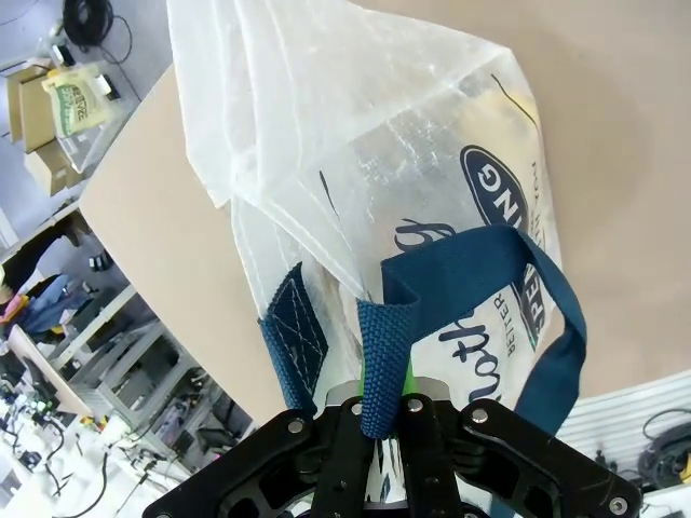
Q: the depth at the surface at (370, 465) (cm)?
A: Approximately 8.6 cm
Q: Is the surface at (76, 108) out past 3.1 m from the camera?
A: No
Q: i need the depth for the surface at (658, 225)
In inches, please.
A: Approximately 10.5 in
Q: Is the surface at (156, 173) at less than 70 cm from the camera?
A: Yes
